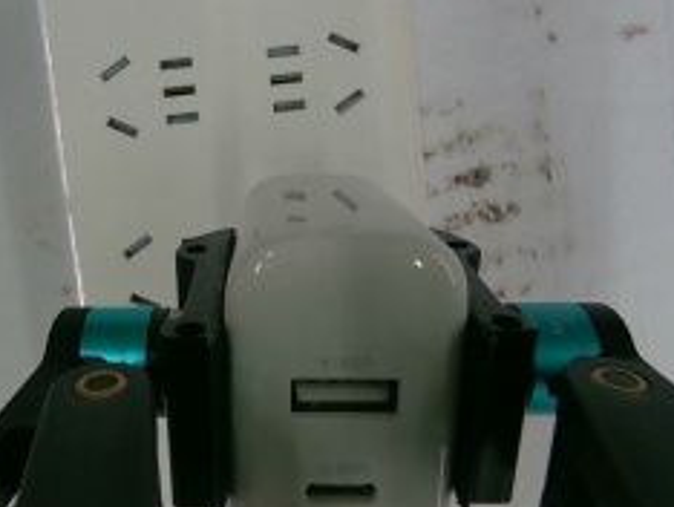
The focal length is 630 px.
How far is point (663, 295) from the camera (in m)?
0.18
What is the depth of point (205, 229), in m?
0.15
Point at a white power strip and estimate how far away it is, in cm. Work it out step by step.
Position in the image: (223, 7)
Edge pixels: (57, 106), (413, 76)
Apparent span = √((413 − 57)² + (106 − 76)²) = 357 px
Actual span ≈ 8.4 cm
Distance = focal length × actual span ÷ apparent span = 630 × 8.4 ÷ 357 = 14.8 cm
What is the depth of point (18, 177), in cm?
17.6
